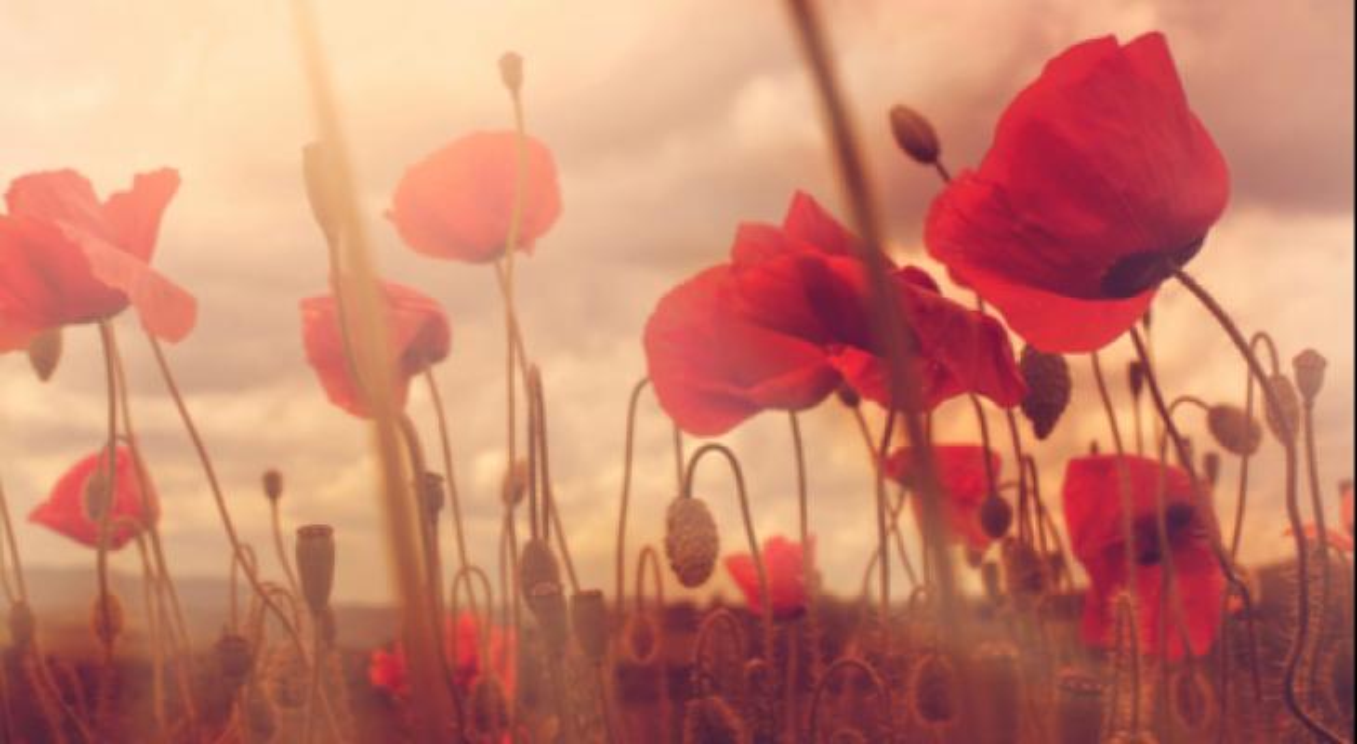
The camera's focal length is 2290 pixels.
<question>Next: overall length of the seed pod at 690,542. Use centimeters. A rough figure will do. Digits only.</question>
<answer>2</answer>
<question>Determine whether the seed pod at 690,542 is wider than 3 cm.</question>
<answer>no</answer>
